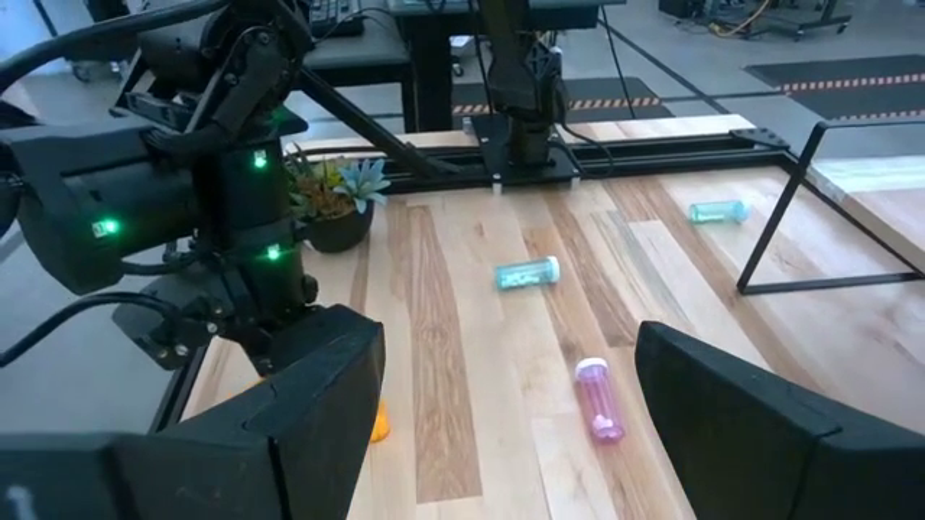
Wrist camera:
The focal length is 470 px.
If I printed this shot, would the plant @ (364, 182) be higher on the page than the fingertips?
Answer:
Yes
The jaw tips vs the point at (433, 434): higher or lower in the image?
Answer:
Higher
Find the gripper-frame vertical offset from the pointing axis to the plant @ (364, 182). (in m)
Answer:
Down: 0.04 m
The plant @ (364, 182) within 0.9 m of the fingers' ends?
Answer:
Yes
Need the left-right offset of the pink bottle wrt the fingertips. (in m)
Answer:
Right: 0.09 m
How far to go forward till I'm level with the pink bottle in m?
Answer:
0.23 m
